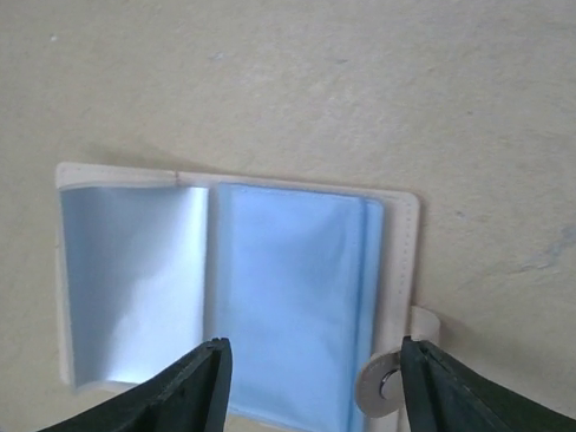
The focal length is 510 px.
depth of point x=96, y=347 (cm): 21.9
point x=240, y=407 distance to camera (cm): 21.5
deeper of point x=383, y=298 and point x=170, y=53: point x=170, y=53
